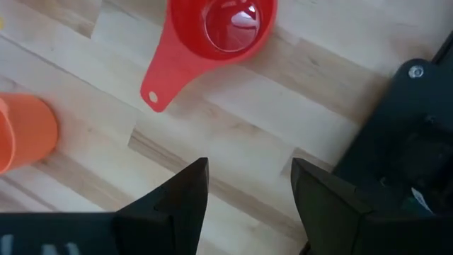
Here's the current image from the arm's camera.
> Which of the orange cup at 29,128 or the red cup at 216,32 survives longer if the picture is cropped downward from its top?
the orange cup
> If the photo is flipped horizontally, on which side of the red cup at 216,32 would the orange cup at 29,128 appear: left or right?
right
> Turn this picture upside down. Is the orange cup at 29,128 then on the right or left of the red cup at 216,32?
right
